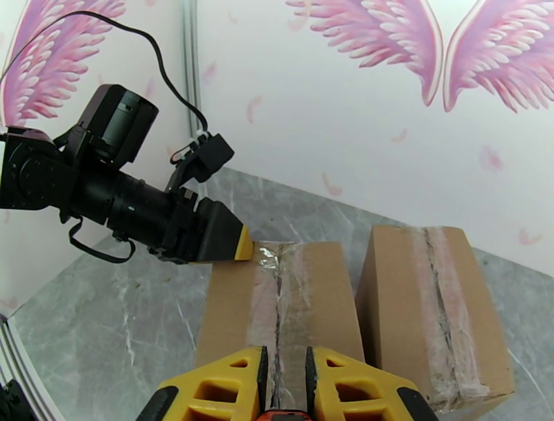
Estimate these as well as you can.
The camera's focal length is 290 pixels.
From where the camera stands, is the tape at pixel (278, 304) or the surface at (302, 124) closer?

The tape at pixel (278, 304), by the look of it.

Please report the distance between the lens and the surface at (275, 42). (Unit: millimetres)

561 millimetres or so.

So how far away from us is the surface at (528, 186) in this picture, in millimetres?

Depth: 419 millimetres.

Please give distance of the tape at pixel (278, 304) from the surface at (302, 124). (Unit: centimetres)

Close to 47.8 centimetres.

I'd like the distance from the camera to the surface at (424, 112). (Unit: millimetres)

About 485 millimetres.

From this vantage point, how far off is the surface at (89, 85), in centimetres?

Depth: 46.4 centimetres.

